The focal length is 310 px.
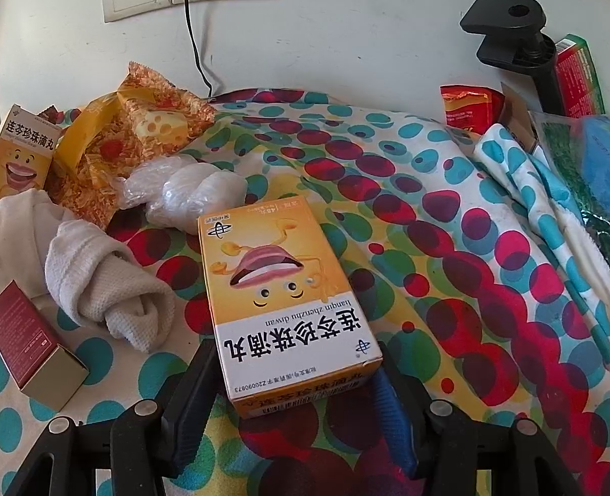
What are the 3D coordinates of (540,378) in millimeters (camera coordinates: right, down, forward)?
(118, 62, 112)

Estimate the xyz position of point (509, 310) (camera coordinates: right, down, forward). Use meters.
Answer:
(0.111, 0.032, 0.140)

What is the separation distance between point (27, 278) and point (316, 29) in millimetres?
303

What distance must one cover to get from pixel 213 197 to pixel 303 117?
173 millimetres

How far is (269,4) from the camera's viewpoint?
0.226 meters

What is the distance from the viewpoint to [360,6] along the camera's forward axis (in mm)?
223

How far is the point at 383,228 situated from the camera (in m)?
0.177

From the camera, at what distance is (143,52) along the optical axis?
25.4cm

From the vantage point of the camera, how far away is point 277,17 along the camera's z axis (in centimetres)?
23.6

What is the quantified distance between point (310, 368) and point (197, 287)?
0.078 meters

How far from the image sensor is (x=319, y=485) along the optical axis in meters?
0.088

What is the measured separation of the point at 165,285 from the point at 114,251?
2.6 cm

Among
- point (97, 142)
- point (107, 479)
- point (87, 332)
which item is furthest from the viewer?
point (97, 142)

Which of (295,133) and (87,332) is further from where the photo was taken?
(295,133)

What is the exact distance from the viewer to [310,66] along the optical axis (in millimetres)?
274

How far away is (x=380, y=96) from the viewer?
0.292 metres

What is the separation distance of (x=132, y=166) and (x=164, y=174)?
0.044m

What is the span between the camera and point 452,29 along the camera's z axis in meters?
0.223

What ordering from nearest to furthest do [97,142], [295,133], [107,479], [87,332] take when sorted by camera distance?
[107,479]
[87,332]
[97,142]
[295,133]

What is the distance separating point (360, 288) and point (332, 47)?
0.811 ft

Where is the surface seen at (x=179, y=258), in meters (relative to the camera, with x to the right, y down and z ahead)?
(-0.067, 0.005, 0.156)

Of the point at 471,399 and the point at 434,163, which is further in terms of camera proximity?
the point at 434,163

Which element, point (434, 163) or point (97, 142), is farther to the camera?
point (434, 163)
